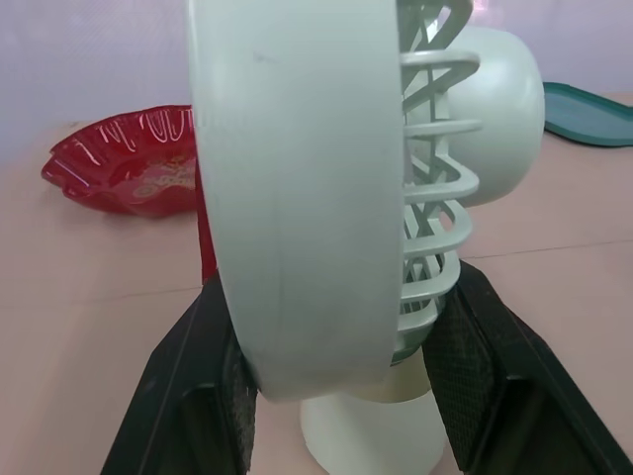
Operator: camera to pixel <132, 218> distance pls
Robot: Roughly 0.367 metres
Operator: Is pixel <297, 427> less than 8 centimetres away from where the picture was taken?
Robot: Nope
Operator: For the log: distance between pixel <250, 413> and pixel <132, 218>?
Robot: Roughly 0.343 metres
